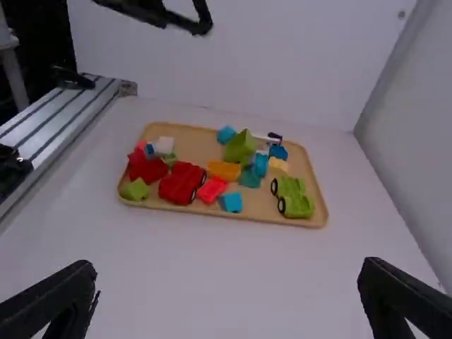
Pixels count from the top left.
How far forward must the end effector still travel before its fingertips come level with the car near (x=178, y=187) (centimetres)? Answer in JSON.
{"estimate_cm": 34.3}
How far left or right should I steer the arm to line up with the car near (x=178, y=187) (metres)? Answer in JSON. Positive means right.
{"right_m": -0.085}
